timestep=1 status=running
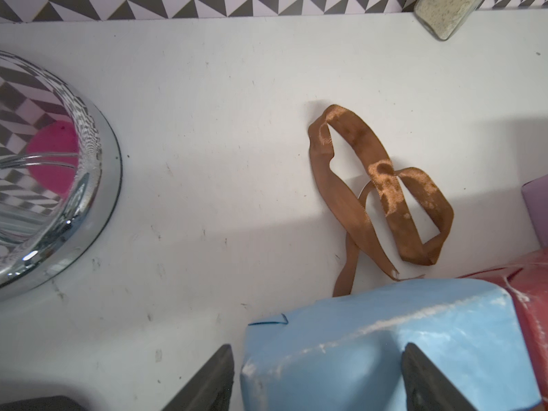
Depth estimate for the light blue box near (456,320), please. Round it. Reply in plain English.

Looks like 9 cm.

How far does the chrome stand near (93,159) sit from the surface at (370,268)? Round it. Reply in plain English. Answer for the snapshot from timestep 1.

Roughly 21 cm in a straight line.

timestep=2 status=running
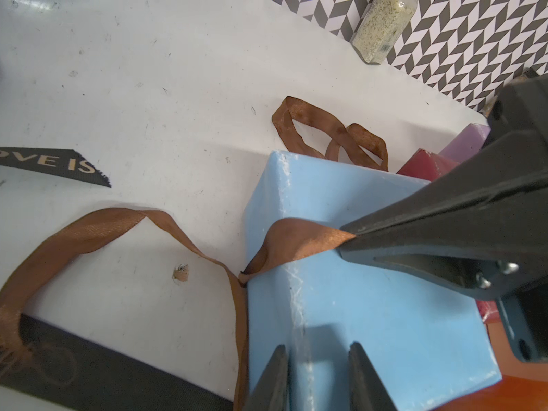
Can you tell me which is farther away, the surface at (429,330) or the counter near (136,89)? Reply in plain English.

Farther: the counter near (136,89)

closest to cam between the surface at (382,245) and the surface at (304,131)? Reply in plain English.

the surface at (382,245)

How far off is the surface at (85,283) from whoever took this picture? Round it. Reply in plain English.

14 cm from the camera.

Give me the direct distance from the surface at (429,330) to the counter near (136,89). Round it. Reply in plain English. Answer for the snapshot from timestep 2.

Best guess: 27 cm.

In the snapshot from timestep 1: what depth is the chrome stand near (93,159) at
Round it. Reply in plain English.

I'd estimate 16 cm.

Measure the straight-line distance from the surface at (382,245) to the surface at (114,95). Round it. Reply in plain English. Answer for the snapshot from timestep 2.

About 23 cm, straight-line.

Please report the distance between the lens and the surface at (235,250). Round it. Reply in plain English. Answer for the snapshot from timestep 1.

About 18 cm from the camera.

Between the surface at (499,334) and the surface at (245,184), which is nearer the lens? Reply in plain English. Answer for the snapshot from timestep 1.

The surface at (499,334), by the look of it.

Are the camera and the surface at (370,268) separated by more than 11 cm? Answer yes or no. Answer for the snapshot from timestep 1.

Yes.

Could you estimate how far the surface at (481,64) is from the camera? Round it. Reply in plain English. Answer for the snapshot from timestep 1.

I'd estimate 25 cm.

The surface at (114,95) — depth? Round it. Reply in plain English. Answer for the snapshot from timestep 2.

It's roughly 20 cm from the lens.

